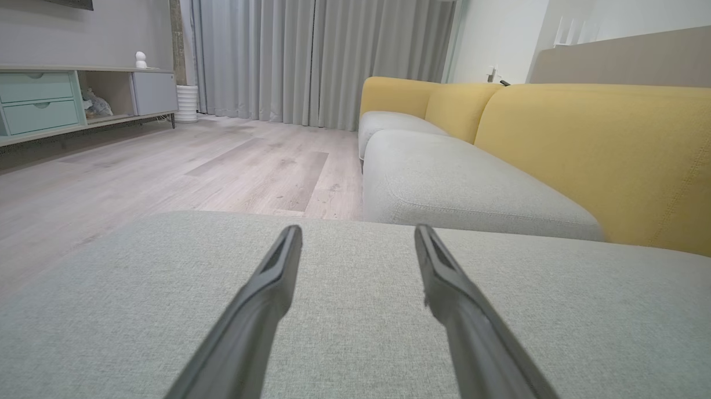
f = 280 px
the point at (328, 384) or the point at (281, 138) nearer camera: The point at (328, 384).
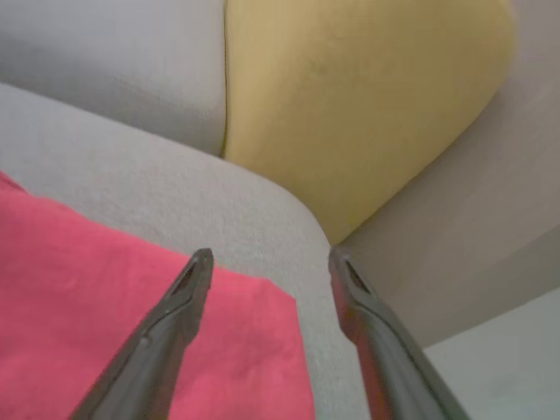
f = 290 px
the point at (157, 56) or the point at (260, 25) nearer camera: The point at (157, 56).
